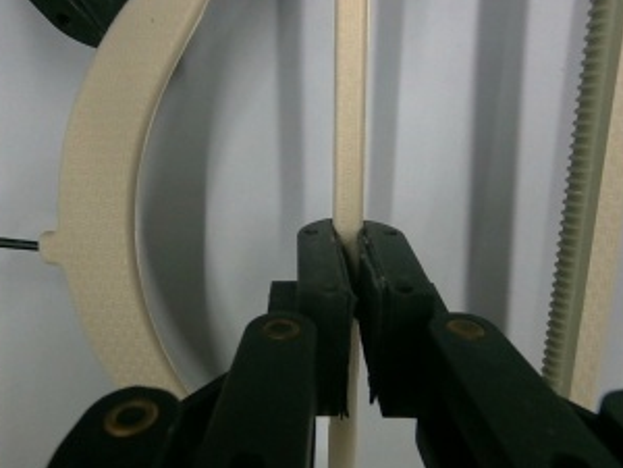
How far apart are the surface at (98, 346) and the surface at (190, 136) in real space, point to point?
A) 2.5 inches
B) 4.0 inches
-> A
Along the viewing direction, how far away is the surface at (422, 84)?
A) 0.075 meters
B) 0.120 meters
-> B
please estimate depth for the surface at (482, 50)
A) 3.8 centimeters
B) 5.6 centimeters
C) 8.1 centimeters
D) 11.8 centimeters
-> D
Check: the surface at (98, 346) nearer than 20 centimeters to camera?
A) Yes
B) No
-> A
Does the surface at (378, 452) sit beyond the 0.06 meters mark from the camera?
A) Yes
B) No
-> A
